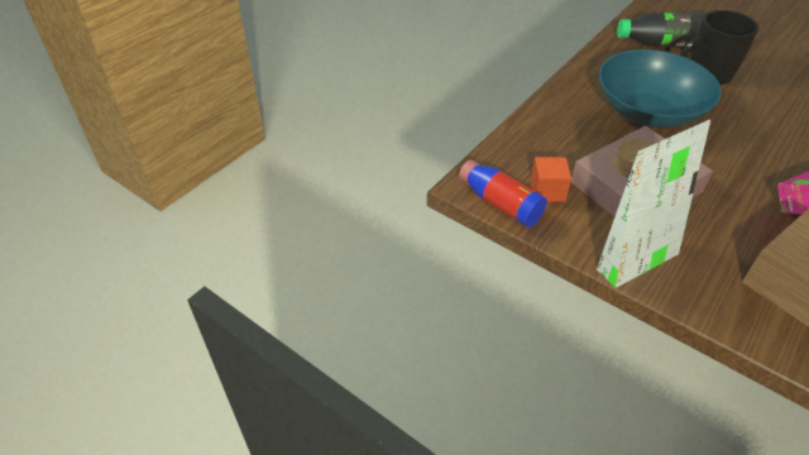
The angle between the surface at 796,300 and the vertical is 0°.
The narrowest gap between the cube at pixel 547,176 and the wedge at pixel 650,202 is 10.7 cm.
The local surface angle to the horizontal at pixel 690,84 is 53°.
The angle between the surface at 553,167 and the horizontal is 0°.
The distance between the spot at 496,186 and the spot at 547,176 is 6.9 cm.
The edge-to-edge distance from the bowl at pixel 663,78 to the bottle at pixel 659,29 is 8.5 cm.
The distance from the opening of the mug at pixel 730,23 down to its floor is 8.3 cm.
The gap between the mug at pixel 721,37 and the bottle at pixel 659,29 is 1.7 cm.
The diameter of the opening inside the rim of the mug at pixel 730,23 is 7.2 cm.
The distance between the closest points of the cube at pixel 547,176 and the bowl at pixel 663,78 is 14.0 cm.
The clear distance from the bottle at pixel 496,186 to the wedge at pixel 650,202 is 9.6 cm.
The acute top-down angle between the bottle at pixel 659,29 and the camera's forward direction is 88°.
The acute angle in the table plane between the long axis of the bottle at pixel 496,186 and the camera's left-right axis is 44°.
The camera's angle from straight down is 43°.
